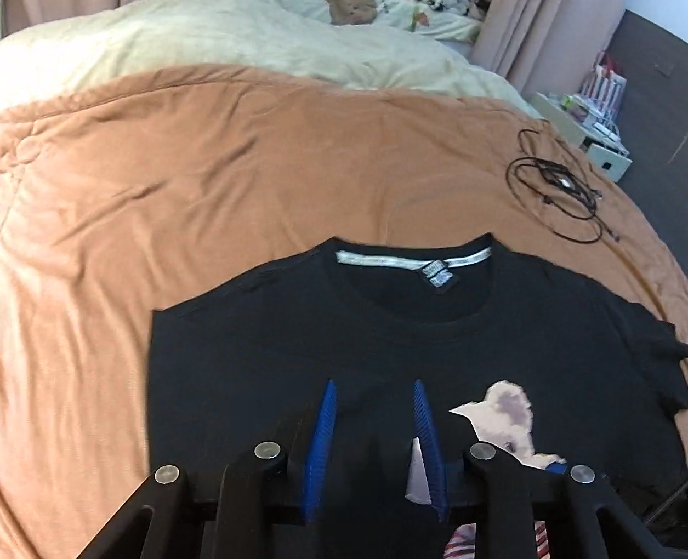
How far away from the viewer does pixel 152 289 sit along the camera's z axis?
262 millimetres

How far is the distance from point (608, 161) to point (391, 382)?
1.446 m

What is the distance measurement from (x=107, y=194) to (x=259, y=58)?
333 mm

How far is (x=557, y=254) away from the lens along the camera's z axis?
387 millimetres

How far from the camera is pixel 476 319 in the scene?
296 millimetres

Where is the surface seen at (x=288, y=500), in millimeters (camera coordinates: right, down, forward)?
(-14, 49, 64)

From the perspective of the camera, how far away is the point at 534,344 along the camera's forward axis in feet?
0.943

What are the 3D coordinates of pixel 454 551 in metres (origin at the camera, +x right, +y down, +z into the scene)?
(0.071, 0.184, 0.164)

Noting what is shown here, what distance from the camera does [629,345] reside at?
0.993 feet

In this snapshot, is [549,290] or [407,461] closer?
[407,461]

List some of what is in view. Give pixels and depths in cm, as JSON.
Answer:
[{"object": "black T-shirt", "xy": [479, 335], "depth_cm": 28.5}, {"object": "box", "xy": [608, 160], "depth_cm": 102.6}, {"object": "cream blanket", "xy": [205, 45], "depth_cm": 42.1}, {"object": "orange duvet", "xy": [177, 204], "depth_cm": 32.6}]

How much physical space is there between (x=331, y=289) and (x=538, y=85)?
147.4cm

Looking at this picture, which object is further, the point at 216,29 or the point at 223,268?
the point at 216,29

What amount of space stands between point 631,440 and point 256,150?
550mm

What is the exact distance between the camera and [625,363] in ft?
0.936

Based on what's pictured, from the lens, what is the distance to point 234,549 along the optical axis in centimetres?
4.5

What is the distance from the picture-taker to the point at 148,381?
0.699 feet

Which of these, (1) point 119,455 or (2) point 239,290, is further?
(2) point 239,290
